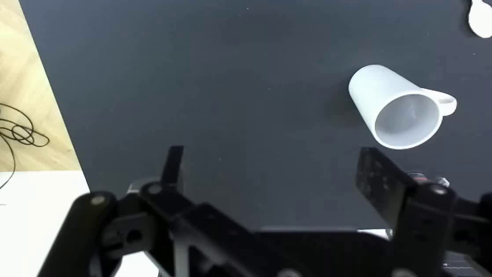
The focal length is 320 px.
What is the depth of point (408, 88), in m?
0.408
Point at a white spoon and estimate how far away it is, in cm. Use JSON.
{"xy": [477, 27], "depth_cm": 46.8}
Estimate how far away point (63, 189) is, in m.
1.666
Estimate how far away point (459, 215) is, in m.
0.111
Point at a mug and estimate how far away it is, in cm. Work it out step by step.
Pixel: (403, 109)
Edge pixels: (348, 91), (437, 129)
Span in pixels = √((437 - 348)² + (129 - 91)²) = 97 px
True span ≈ 13.6 cm
Distance = focal length · true span / span in pixels = 320 · 13.6 / 97 = 44.9 cm
